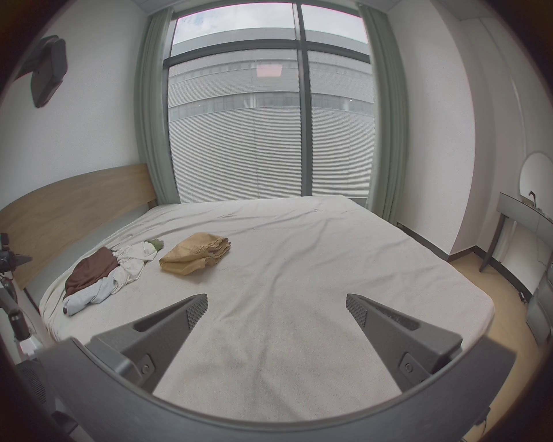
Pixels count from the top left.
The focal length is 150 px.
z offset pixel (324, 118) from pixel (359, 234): 50.1 cm
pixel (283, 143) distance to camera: 136.5 cm
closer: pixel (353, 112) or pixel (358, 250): pixel (358, 250)
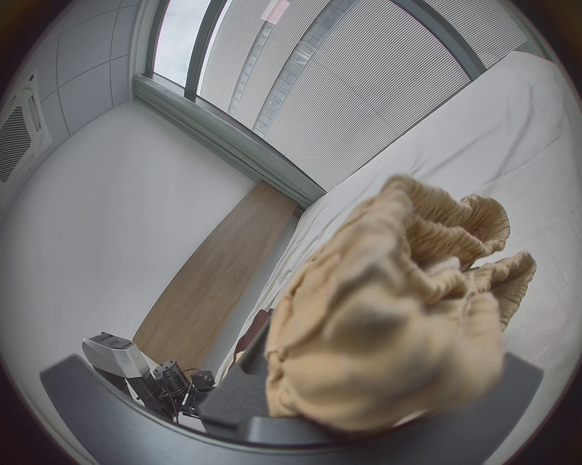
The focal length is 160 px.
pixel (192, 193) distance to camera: 105.2 cm
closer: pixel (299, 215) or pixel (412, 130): pixel (412, 130)
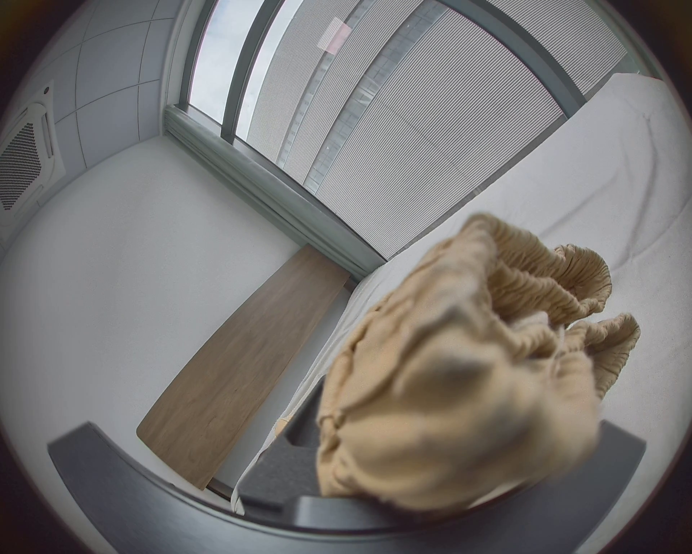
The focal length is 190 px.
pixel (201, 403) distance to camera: 60.1 cm
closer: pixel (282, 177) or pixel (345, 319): pixel (345, 319)
